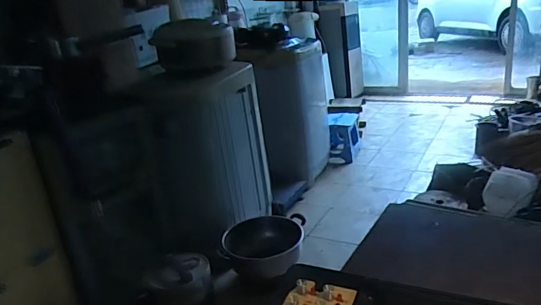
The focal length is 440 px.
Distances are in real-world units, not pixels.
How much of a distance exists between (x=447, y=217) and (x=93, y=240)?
3.920 ft

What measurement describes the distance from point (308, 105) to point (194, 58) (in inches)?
42.68

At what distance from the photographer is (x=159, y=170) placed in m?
1.62

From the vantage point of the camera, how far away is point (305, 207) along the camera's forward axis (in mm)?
2389

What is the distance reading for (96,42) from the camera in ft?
5.12

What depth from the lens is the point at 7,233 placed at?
1.18 meters

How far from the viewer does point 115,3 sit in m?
1.87

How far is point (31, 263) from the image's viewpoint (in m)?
1.27

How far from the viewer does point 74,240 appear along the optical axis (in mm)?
1433

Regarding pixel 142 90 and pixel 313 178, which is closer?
pixel 142 90

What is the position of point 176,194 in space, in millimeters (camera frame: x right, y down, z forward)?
(-354, 158, 1666)

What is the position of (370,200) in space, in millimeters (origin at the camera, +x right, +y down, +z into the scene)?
(560, 267, 2491)

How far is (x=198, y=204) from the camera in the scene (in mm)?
1718

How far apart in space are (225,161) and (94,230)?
0.57 meters

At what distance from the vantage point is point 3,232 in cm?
117.4

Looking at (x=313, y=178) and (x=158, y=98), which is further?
(x=313, y=178)

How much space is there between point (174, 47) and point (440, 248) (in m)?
1.42

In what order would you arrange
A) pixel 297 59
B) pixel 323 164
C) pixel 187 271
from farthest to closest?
pixel 323 164
pixel 297 59
pixel 187 271

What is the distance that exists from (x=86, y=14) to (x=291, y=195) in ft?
4.22

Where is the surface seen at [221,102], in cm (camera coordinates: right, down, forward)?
(-19.5, -20.0, 177.5)

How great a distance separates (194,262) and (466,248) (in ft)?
3.95

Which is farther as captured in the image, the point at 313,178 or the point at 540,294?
the point at 313,178

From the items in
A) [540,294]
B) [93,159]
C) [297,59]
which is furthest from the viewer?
[297,59]
